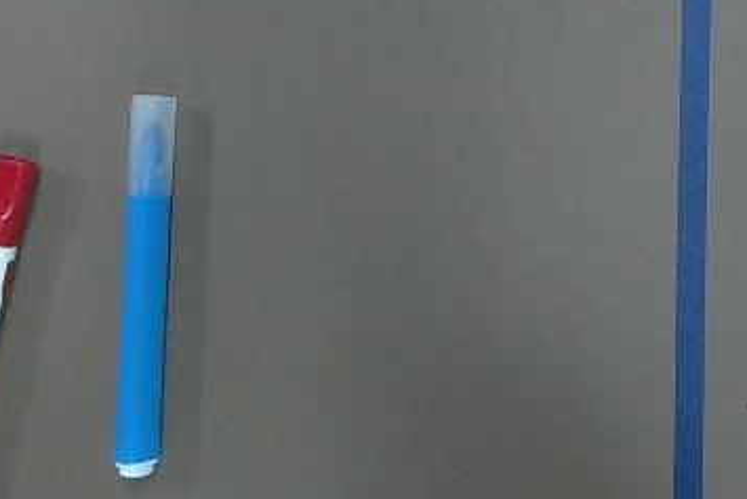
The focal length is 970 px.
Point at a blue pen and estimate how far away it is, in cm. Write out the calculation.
Position in the image: (152, 110)
Endpoints: (136, 477), (154, 94)
Apparent size = √((154 − 136)² + (477 − 94)²) = 383 px
True size ≈ 13.3 cm
Depth = focal length × true size / apparent size = 970 × 13.3 / 383 = 33.7 cm
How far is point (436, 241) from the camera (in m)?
0.344
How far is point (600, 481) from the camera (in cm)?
33.7
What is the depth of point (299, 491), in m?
0.344
